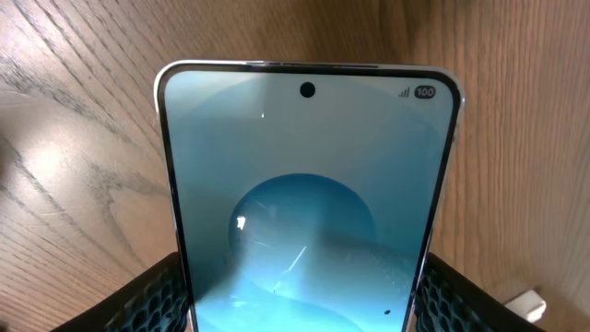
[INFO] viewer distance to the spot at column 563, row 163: 35.6 cm
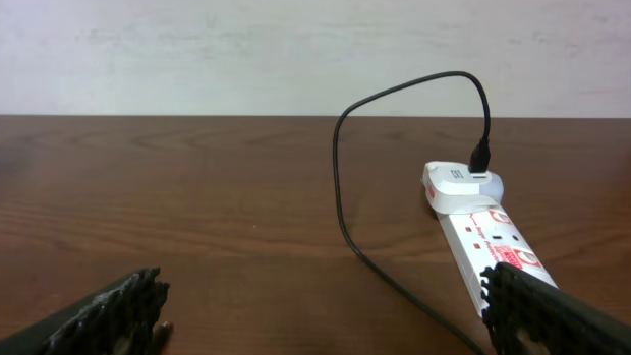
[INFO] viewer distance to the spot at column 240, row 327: 25.8 cm
